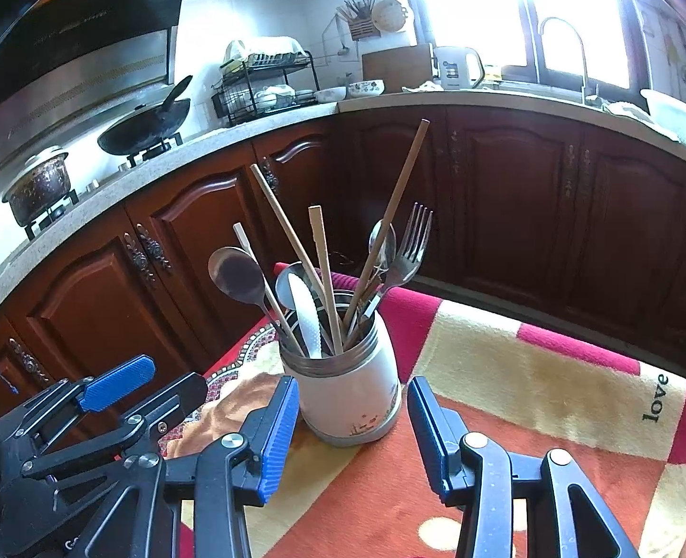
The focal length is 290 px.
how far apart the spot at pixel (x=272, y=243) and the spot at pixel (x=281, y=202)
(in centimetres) 13 centimetres.
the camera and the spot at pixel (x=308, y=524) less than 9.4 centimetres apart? No.
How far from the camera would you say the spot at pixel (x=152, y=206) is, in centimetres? 58 centimetres.
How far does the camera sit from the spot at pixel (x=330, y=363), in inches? 8 inches.
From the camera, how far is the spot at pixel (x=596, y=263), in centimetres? 66 centimetres.
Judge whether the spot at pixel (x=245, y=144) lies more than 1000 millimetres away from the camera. No.
